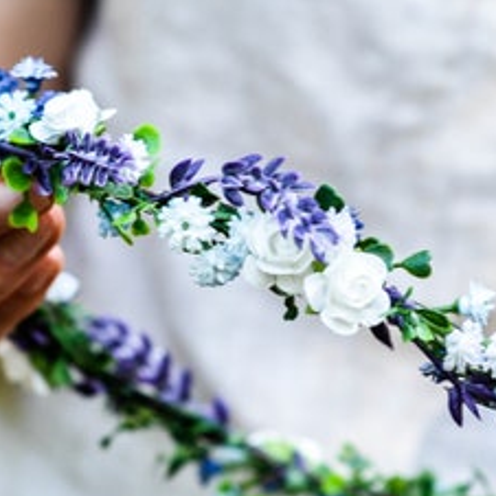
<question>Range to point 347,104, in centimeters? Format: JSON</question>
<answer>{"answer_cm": 77.8}</answer>
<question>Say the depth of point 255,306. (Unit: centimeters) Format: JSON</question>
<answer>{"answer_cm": 79.7}</answer>
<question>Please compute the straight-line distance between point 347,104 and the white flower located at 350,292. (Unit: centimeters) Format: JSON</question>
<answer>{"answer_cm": 25.5}</answer>
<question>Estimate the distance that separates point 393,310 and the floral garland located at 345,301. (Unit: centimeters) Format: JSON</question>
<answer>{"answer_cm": 1.7}</answer>
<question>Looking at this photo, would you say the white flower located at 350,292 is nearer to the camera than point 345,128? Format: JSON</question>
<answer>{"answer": true}</answer>
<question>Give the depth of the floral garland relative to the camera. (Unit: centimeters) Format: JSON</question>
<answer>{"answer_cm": 53.3}</answer>
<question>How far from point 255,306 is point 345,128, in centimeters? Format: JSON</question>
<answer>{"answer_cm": 7.1}</answer>
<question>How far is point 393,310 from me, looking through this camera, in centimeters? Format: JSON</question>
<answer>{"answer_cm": 54.5}</answer>
